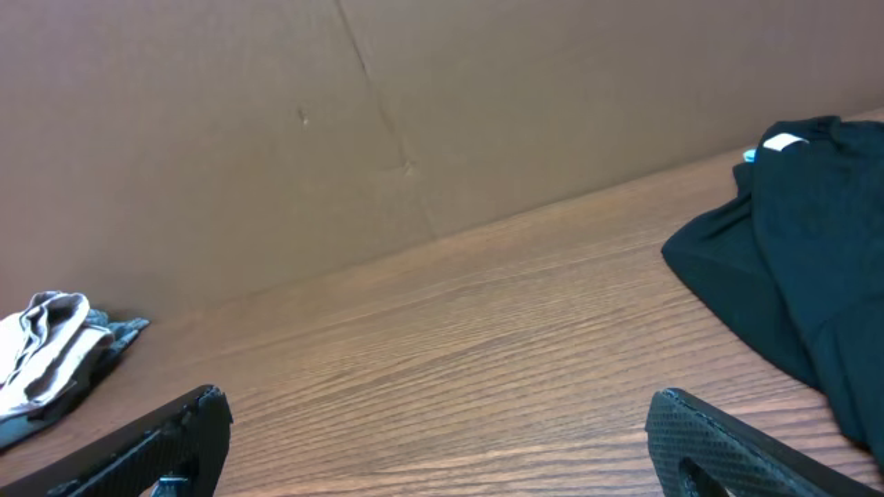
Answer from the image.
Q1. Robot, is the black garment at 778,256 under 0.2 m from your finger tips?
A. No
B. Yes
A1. A

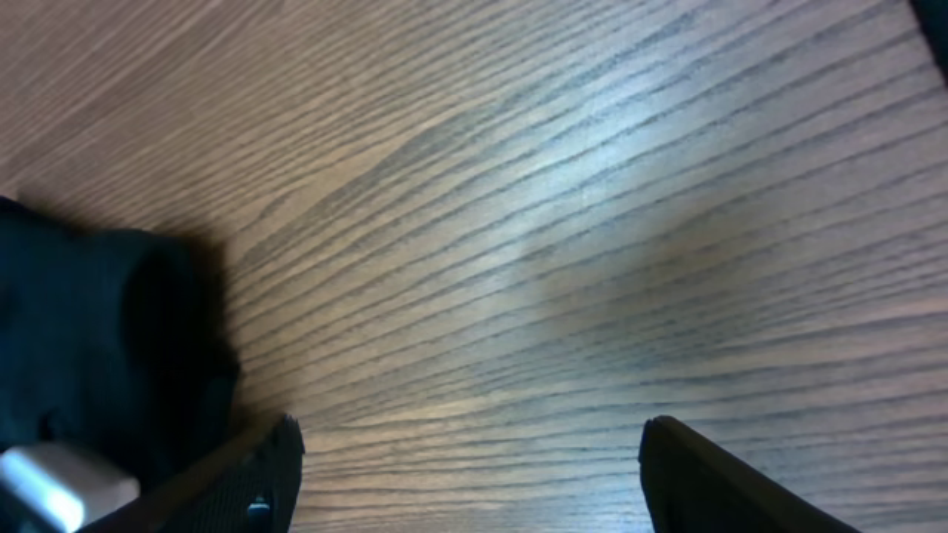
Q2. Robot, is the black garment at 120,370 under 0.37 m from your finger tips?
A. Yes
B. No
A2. A

